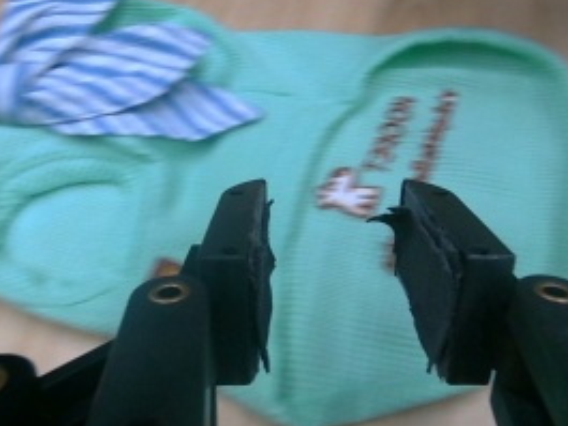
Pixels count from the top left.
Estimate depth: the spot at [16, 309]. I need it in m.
0.166 metres
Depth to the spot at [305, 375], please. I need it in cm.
14.2 centimetres
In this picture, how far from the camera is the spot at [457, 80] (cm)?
20.7 centimetres
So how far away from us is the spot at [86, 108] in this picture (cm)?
18.8 centimetres
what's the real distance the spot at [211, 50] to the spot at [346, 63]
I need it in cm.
6.5 centimetres
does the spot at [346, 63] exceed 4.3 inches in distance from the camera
yes
